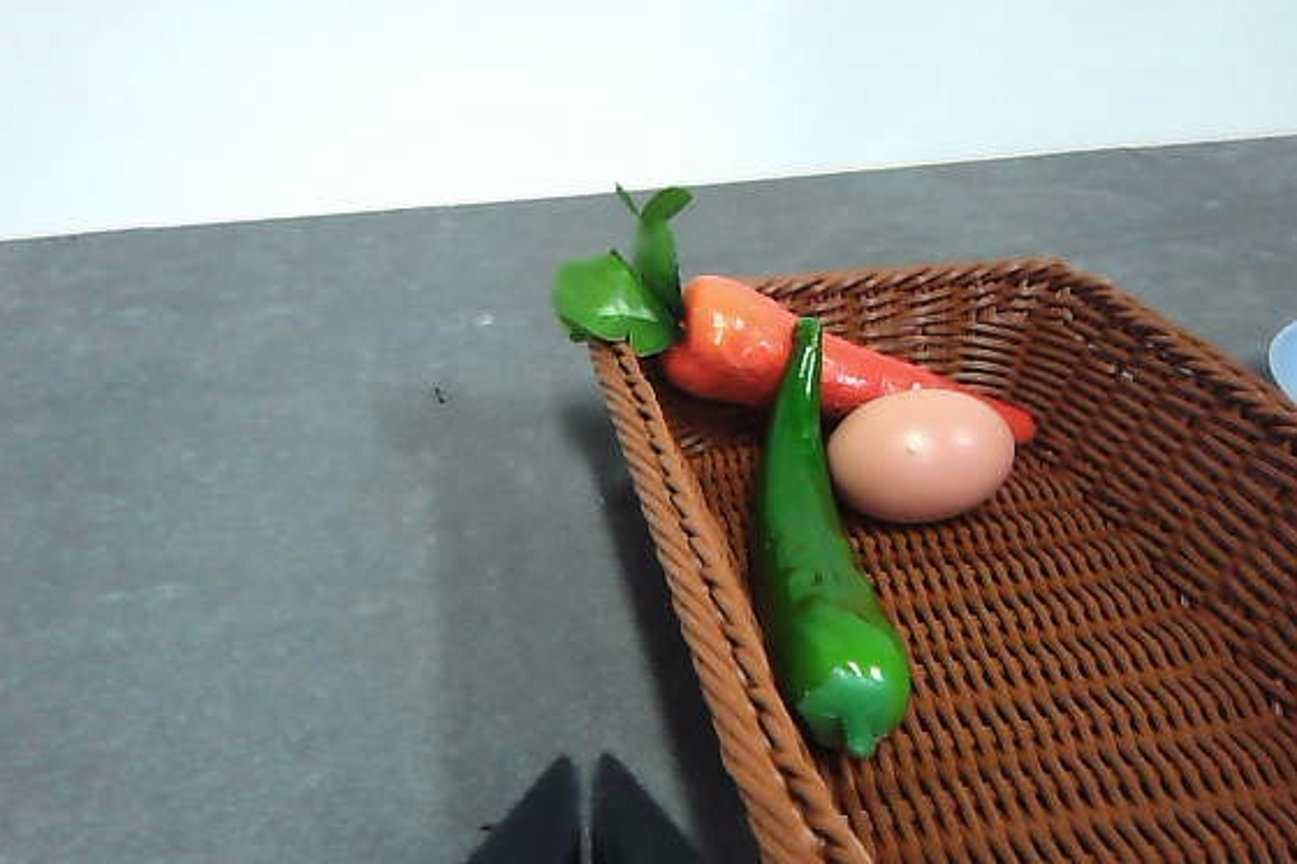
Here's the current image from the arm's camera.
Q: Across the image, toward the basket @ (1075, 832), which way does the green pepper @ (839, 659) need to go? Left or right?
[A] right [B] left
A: A
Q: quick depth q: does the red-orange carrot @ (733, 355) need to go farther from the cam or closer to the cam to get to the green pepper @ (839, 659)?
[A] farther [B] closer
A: B
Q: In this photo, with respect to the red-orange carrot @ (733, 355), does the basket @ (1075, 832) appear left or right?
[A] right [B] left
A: A
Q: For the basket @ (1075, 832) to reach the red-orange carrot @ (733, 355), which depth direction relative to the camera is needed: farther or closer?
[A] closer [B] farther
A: B
